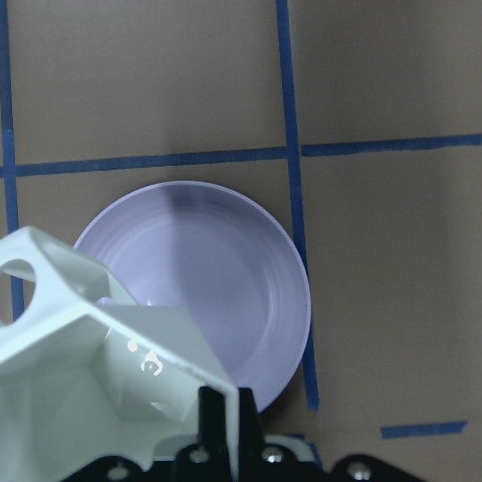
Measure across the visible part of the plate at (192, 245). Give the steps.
Real span: about 18.1 cm
Edge pixels: (130, 194), (303, 345)
Span in pixels = sqrt((303 - 130)^2 + (345 - 194)^2) = 230 px
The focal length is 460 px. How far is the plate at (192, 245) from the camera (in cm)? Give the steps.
Depth = focal length * real span / span in pixels = 460 * 18.1 / 230 = 36.2 cm
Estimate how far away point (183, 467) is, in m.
0.108
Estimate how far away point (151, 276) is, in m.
0.383
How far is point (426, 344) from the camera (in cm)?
39.1
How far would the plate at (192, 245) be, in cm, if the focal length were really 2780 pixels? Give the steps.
Depth = focal length * real span / span in pixels = 2780 * 18.1 / 230 = 218.8 cm
